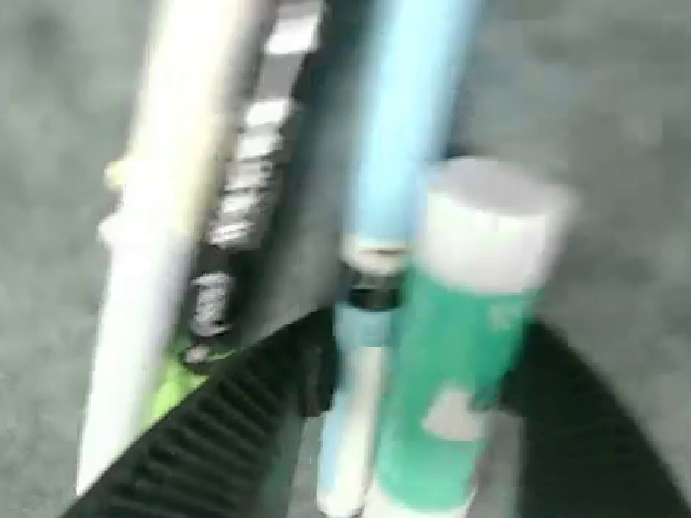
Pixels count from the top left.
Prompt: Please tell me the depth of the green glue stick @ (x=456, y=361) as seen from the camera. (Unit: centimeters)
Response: roughly 10.6cm

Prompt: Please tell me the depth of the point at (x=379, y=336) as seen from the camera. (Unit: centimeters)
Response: roughly 11.8cm

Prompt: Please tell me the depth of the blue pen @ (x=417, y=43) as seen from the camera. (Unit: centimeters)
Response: roughly 9.0cm

